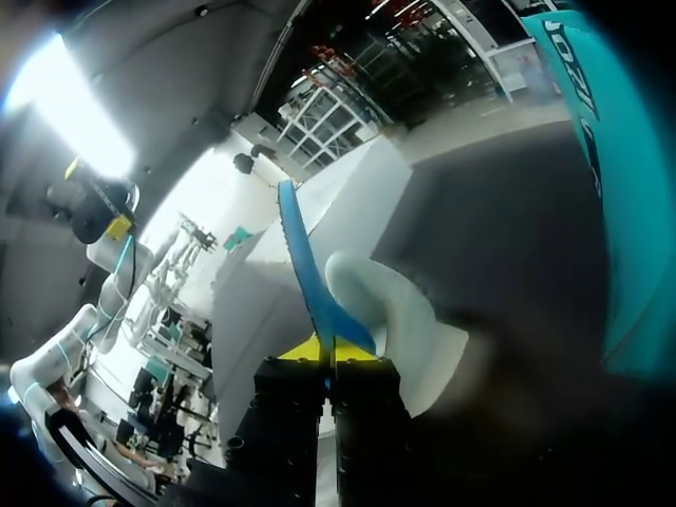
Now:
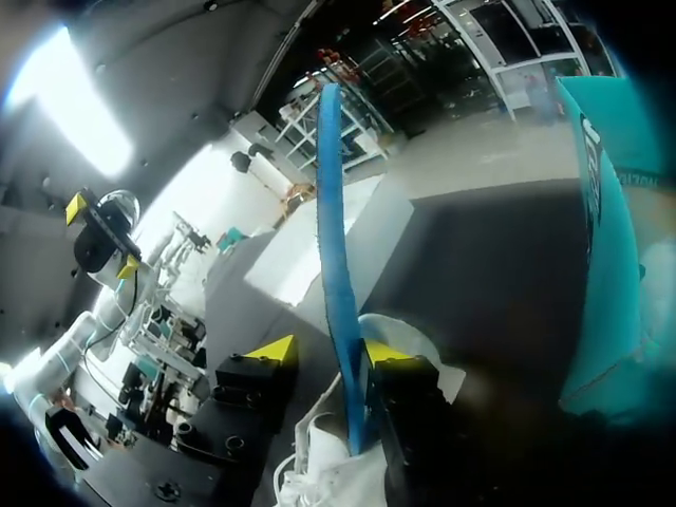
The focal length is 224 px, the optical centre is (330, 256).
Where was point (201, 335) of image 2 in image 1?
[210, 336]
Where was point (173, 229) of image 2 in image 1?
[178, 228]
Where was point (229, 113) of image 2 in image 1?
[229, 116]
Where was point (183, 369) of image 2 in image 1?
[192, 369]
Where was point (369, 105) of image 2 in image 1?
[367, 98]
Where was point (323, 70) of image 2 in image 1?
[320, 67]
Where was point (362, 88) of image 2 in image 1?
[360, 82]
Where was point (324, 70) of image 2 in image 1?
[322, 67]
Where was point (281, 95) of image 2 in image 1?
[279, 96]
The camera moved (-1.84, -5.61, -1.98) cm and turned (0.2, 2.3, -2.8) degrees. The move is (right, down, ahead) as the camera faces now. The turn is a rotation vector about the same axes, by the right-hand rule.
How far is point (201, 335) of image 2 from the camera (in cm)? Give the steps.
Match in image 1: (210, 336)
Lens distortion: too large to triangulate
Depth by eye ≈ 269.5 cm
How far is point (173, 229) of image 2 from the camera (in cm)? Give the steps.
Match in image 1: (178, 228)
Lens distortion: too large to triangulate
Depth by eye ≈ 129.1 cm
